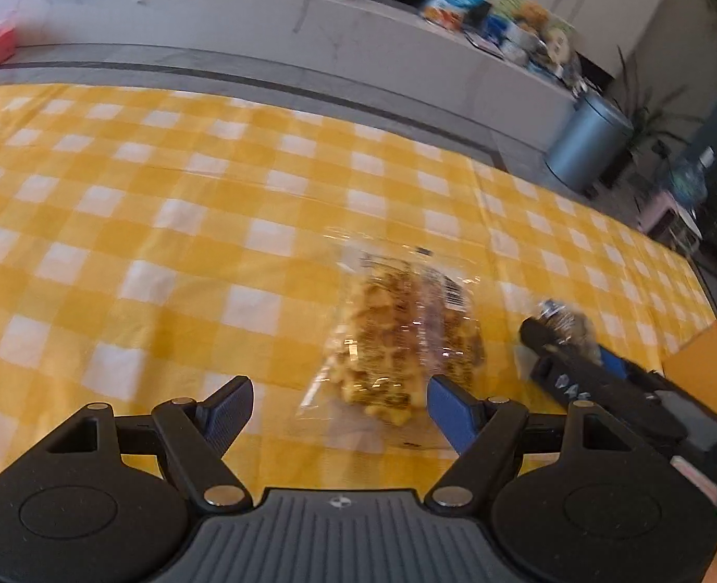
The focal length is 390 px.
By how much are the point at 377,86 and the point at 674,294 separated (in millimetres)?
1270

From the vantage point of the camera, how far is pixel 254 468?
165 mm

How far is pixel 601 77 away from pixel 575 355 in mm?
1924

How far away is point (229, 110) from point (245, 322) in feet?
0.72

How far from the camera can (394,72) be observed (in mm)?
1288

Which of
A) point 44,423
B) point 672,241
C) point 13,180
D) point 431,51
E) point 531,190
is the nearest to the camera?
point 44,423

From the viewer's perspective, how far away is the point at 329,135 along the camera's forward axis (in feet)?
1.10

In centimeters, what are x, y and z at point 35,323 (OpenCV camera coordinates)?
(-17.8, 1.8, 16.0)

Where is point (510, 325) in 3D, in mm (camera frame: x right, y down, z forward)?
(111, 25, 268)

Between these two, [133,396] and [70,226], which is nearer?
[133,396]

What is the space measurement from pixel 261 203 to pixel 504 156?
1329 mm

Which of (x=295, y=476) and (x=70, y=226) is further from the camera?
(x=70, y=226)

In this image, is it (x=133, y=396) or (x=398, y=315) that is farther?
(x=398, y=315)

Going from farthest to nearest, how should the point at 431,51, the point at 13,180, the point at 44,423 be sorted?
the point at 431,51 > the point at 13,180 > the point at 44,423

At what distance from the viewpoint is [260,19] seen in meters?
1.10

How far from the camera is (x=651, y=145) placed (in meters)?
1.63

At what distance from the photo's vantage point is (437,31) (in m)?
1.18

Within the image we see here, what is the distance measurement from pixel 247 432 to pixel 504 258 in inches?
9.49

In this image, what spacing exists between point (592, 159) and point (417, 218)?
141.2 cm

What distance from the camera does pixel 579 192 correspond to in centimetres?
141.5

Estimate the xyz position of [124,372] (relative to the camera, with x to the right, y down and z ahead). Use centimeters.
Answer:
(-11.6, 4.0, 16.6)

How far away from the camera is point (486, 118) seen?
4.664 feet

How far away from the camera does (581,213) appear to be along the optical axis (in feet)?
1.37
